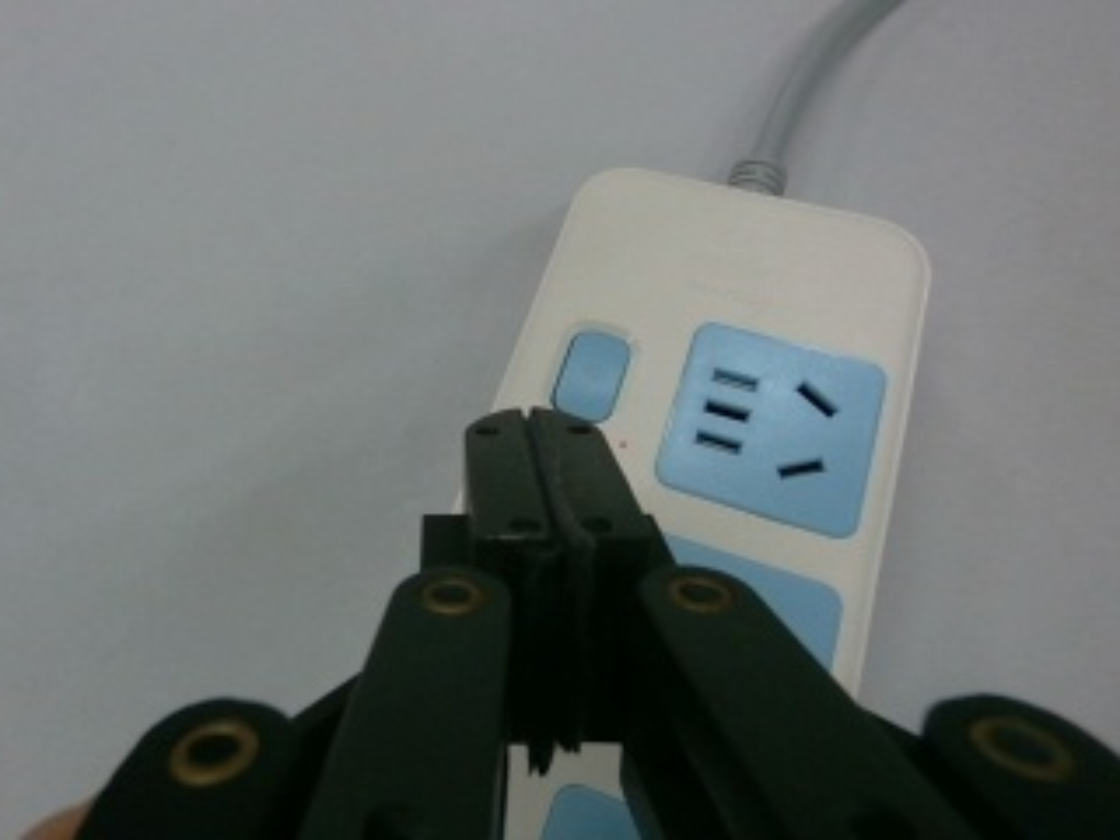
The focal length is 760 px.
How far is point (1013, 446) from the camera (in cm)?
15.9
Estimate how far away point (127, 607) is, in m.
0.17
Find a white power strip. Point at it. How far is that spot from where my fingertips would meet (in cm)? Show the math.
Where the fingertips would meet: pixel (530, 470), depth ≈ 11.4 cm
White power strip: pixel (719, 334), depth ≈ 14.3 cm
Forward = object depth − fingertip depth = 14.3 − 11.4 = 2.9 cm
Right of the fingertips ≈ 3.8 cm
Down from the fingertips ≈ -2.4 cm
Distance = √(forward² + right² + down²) = √(2.9² + 3.8² + (-2.4)²) = 5.3 cm
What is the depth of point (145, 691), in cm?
16.1
